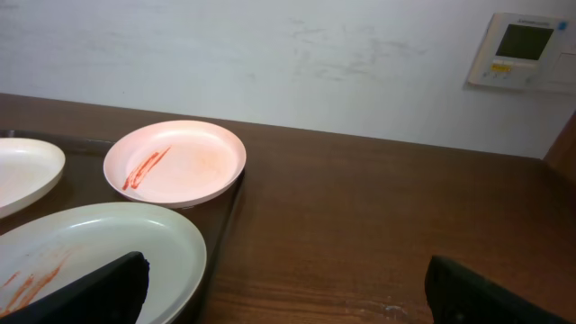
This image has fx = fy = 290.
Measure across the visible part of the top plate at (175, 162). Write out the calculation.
Physical size ≈ 19.1 cm
Opposite edges: (103, 164), (244, 164)
Apparent size = 244 - 103 = 141 px
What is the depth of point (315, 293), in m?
0.283
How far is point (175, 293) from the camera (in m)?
0.257
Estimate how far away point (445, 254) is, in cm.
34.7
